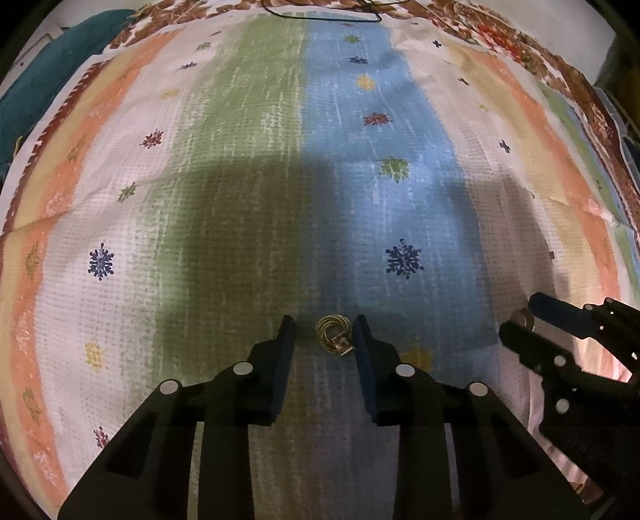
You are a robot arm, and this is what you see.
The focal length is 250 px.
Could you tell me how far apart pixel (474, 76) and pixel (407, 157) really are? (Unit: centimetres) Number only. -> 25.2
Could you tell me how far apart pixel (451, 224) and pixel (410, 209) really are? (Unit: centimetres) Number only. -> 3.0
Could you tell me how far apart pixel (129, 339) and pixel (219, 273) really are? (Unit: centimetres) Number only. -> 6.8
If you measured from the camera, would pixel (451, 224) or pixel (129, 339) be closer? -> pixel (129, 339)
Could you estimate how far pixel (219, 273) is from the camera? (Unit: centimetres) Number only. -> 12.2
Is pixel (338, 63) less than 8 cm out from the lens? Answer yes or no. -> No.
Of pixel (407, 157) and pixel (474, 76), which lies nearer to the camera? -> pixel (407, 157)
